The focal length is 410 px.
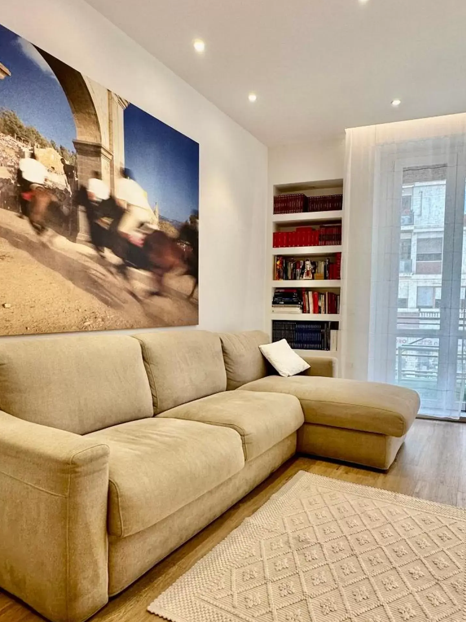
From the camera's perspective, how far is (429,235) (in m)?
3.63

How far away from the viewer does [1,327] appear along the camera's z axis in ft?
6.45

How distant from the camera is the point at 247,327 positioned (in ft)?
13.2

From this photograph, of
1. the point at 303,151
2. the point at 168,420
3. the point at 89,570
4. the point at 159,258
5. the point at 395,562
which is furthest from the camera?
the point at 303,151

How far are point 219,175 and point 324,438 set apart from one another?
2362 millimetres

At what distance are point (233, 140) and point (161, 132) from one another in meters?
1.06

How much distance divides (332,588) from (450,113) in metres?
3.74

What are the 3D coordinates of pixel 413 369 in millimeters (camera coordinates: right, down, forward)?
(1706, 554, 3665)

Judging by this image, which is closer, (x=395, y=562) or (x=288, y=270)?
(x=395, y=562)

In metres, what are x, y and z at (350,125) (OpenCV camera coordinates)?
(1.11, -1.71, 3.81)

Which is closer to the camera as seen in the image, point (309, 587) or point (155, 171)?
point (309, 587)

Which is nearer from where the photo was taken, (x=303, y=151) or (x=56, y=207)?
(x=56, y=207)

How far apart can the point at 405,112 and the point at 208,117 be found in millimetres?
1681

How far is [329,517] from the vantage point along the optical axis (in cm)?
187

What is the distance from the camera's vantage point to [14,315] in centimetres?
201

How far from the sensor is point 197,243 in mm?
3265

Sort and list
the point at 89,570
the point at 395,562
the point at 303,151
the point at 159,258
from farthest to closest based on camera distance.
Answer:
the point at 303,151 → the point at 159,258 → the point at 395,562 → the point at 89,570

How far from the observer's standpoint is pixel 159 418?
219cm

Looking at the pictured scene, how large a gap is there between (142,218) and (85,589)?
2.08 meters

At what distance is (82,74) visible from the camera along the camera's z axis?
2381mm

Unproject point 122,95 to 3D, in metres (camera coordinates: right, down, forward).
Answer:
(-0.66, -1.31, 2.63)

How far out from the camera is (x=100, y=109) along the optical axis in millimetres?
2470

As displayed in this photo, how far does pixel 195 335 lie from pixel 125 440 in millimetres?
1184
